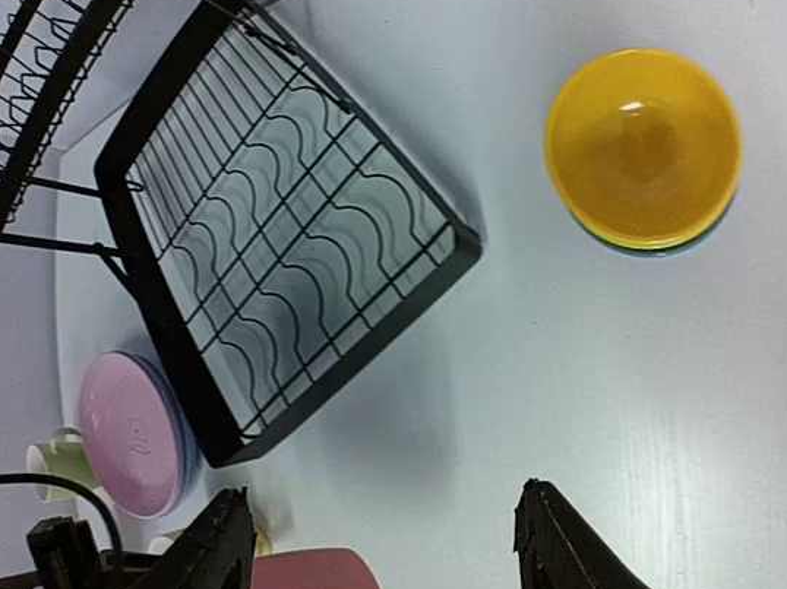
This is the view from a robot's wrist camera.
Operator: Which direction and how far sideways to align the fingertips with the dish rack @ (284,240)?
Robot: 8.6 centimeters to the left
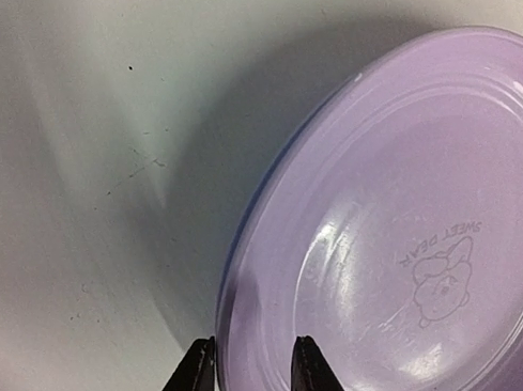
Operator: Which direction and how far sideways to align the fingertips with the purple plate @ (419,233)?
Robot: 6.4 centimeters to the right
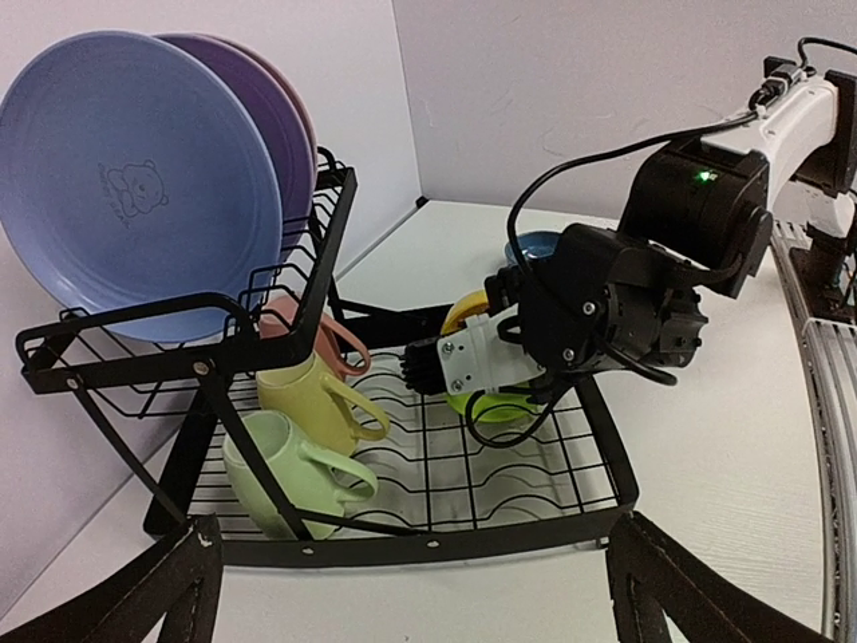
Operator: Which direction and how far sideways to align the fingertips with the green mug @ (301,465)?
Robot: 8.3 centimeters to the left
